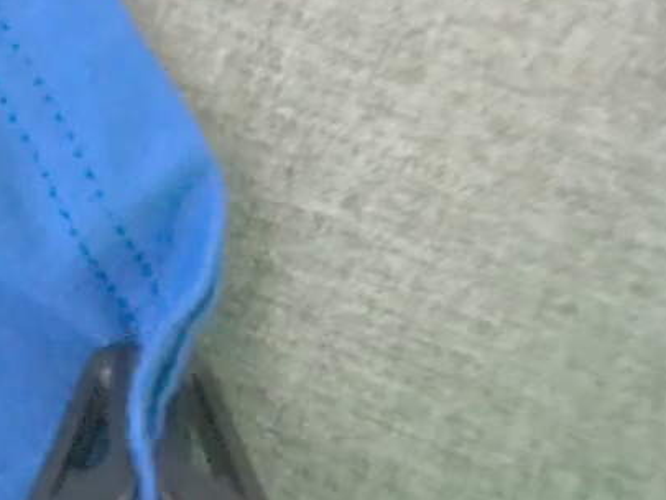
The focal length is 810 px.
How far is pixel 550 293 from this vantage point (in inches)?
3.84

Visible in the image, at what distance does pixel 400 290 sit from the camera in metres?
0.095

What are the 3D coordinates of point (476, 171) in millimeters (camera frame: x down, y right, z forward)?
(-9, 15, 97)

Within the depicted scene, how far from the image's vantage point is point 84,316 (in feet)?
0.297

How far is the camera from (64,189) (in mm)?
90

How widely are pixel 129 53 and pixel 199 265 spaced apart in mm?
26

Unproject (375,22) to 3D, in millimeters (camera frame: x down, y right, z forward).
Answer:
(-26, 4, 96)

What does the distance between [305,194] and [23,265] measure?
0.033 m

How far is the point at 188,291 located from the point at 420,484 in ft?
0.111

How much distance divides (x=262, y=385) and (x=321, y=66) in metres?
0.037

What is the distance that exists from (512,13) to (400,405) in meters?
0.046

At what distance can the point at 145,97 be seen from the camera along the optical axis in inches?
3.58

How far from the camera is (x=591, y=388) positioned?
9.8 cm

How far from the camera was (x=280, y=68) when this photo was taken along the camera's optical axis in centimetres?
9.4

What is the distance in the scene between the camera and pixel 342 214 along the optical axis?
0.094 m

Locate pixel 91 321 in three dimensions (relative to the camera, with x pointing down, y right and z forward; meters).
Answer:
(0.008, -0.028, 0.091)

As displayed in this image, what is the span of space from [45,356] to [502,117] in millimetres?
59

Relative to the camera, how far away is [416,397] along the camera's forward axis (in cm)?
9.5
